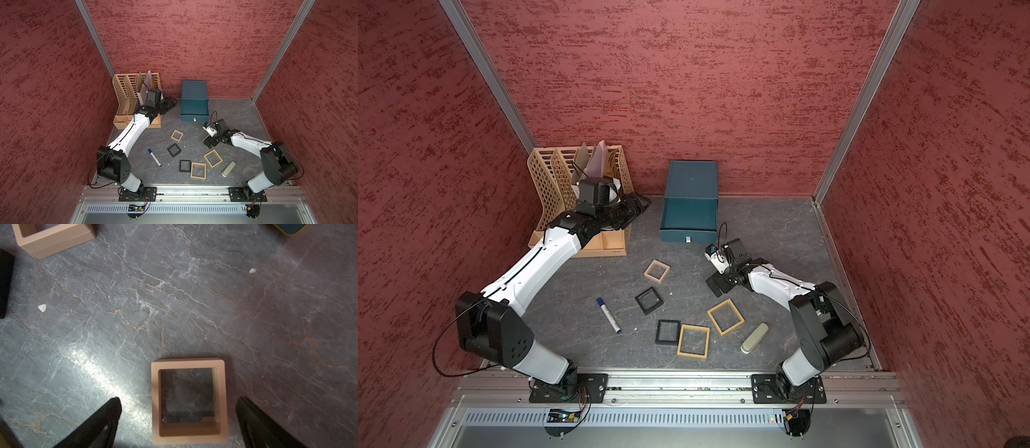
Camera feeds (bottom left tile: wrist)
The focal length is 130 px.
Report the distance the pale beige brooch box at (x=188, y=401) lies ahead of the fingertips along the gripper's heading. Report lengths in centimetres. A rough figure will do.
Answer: 3
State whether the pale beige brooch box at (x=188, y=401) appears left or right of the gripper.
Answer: right
